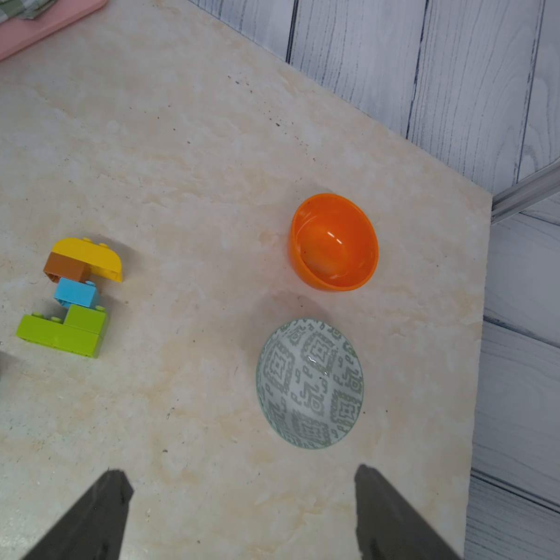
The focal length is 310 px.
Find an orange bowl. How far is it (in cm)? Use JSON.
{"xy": [334, 249], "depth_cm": 38.5}
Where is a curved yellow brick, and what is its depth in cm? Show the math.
Position in the image: (104, 263)
Edges: (62, 239), (121, 271)
Span in pixels = √((121 - 62)² + (271 - 239)²) = 67 px
Actual span ≈ 6.0 cm
Depth = focal length × actual span / span in pixels = 310 × 6.0 / 67 = 27.8 cm
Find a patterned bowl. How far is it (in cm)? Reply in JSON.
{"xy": [310, 380], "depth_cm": 34.7}
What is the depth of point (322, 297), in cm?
38.8
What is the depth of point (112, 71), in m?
0.38
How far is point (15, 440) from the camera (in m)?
0.28
